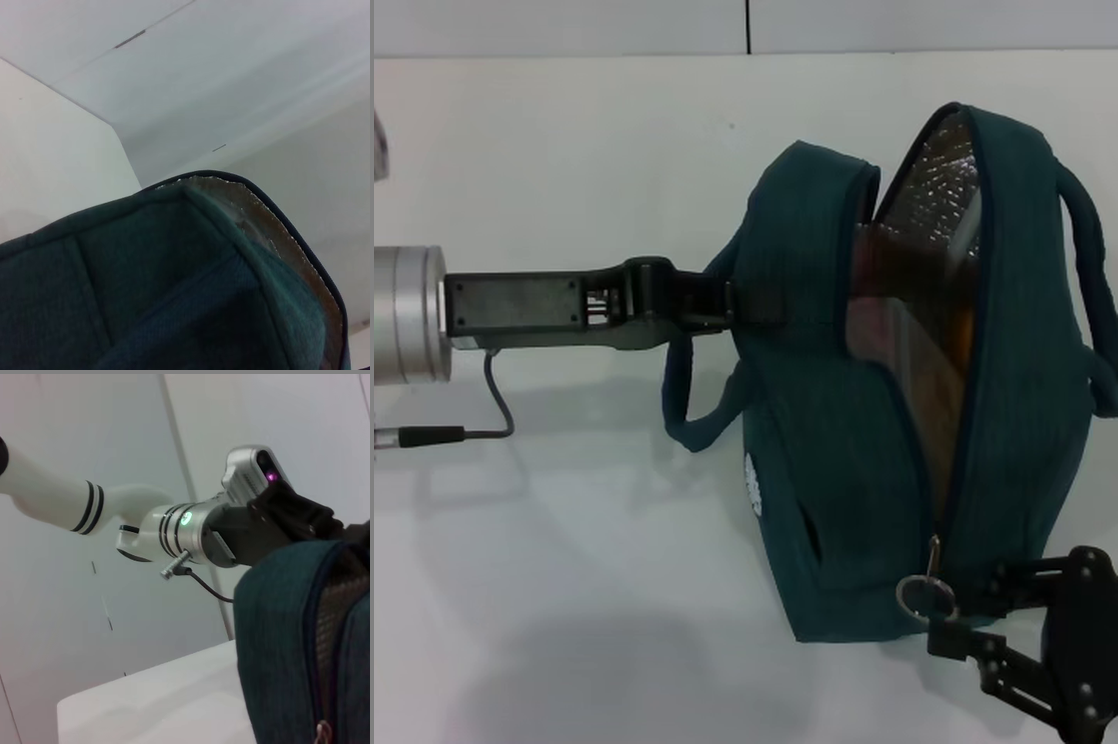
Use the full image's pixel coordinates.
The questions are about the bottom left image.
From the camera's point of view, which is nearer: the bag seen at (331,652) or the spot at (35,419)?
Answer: Checking the bag seen at (331,652) against the spot at (35,419), the one with less depth is the bag seen at (331,652).
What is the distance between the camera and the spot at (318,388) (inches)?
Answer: The range from the camera to the spot at (318,388) is 31.7 in.
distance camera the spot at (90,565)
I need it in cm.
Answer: Along the camera's viewing axis, the spot at (90,565) is 139.4 cm out.
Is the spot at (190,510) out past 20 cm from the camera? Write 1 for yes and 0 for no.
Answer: 1
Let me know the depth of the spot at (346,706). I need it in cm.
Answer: Looking through the camera, the spot at (346,706) is about 19.1 cm away.
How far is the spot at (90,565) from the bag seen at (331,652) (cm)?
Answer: Going straight from the spot at (90,565) to the bag seen at (331,652) covers 124.4 cm.
